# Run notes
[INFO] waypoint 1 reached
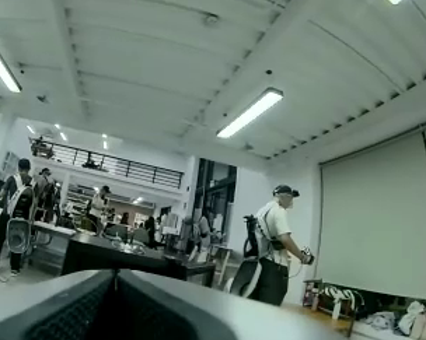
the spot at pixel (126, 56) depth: 1.97 m
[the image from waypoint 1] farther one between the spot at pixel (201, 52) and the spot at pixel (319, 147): the spot at pixel (319, 147)
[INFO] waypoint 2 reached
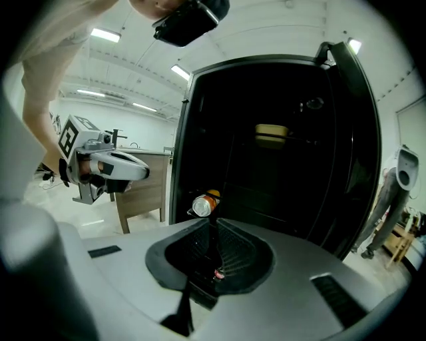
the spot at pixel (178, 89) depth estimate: 2.50 m
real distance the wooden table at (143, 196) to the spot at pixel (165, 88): 3.65 m
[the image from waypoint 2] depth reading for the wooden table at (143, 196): 0.73 m
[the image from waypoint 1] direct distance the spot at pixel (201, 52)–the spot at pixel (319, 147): 2.39 m
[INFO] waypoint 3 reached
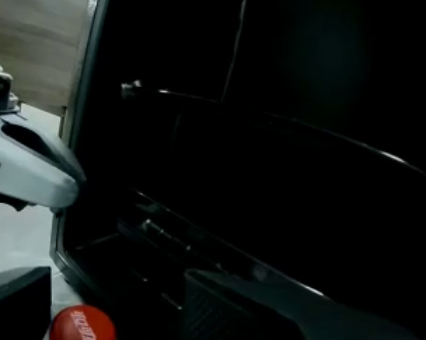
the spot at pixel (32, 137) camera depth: 0.12 m
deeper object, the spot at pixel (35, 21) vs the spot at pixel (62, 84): the spot at pixel (62, 84)
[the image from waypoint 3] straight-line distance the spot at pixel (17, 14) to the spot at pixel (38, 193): 0.79 m
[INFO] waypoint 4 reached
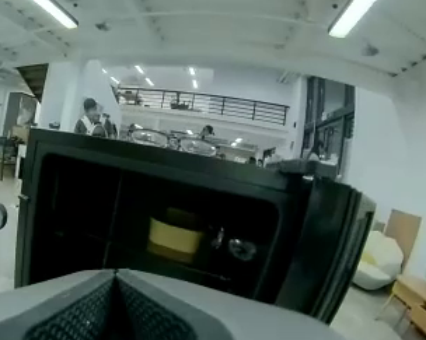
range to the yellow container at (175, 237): 0.38 m
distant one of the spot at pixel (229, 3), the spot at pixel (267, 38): the spot at pixel (267, 38)
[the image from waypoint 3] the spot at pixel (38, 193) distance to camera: 0.10 m
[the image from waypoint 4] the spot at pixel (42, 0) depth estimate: 1.35 m
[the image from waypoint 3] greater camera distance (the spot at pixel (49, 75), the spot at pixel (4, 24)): the spot at pixel (49, 75)
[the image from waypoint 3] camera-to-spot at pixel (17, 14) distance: 0.40 m
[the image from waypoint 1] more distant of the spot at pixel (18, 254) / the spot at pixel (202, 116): the spot at pixel (202, 116)
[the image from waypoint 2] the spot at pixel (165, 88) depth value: 2.55 m
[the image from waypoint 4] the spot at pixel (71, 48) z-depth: 2.87 m
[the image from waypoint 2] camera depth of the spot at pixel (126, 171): 0.12 m
